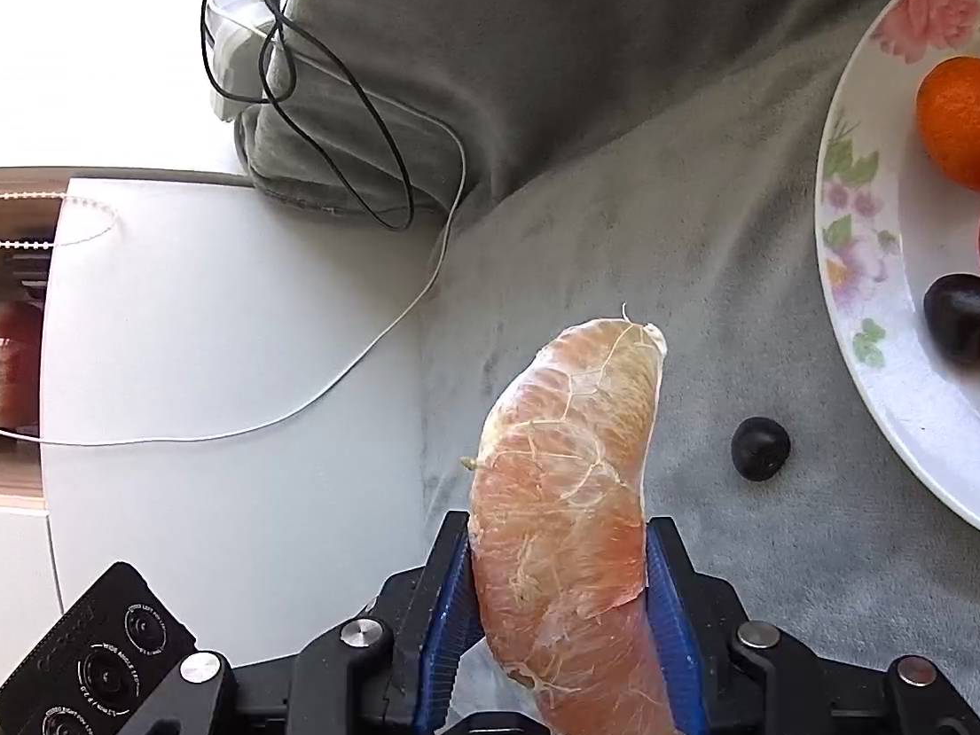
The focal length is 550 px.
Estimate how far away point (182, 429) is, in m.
0.399
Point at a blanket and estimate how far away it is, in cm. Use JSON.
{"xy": [816, 630], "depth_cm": 17.3}
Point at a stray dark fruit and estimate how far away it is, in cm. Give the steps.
Pixel: (760, 449)
Opposite edges: (743, 477), (775, 420)
Size in the image = √((775 - 743)² + (477 - 420)²) = 65 px
Actual size ≈ 2.4 cm
Distance from the camera = focal length · actual size / size in the image = 550 · 2.4 / 65 = 20.3 cm
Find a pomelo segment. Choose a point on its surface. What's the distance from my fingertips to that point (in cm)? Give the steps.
Where the fingertips would meet: at (556, 542), depth ≈ 12.9 cm
Pomelo segment: at (568, 542), depth ≈ 10.3 cm
Forward = object depth - fingertip depth = 10.3 - 12.9 = -2.6 cm
Right of the fingertips ≈ 0.2 cm
Down from the fingertips ≈ -0.7 cm
Distance = √(forward² + right² + down²) = √((-2.6)² + 0.2² + (-0.7)²) = 2.7 cm
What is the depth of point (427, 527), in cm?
50.0
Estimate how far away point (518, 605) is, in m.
0.102
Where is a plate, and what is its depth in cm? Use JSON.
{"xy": [940, 444], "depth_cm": 12.2}
